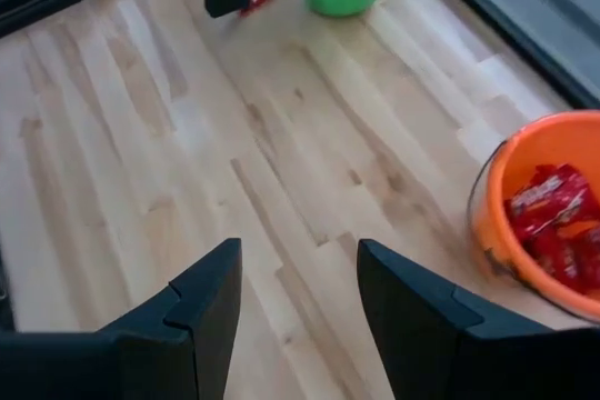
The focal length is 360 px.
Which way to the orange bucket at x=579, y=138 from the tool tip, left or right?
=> Right
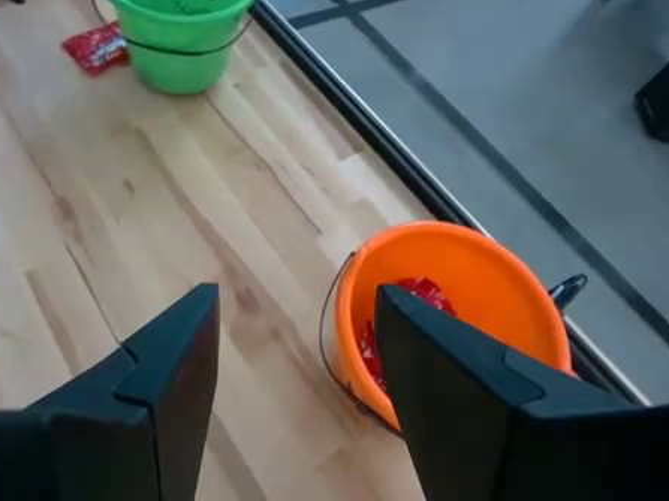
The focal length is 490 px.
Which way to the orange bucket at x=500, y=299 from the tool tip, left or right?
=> Right
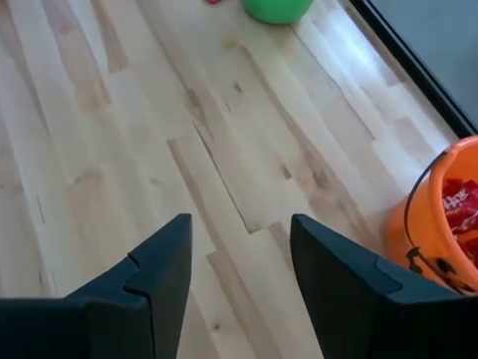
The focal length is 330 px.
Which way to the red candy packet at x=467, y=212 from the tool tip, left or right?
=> Right
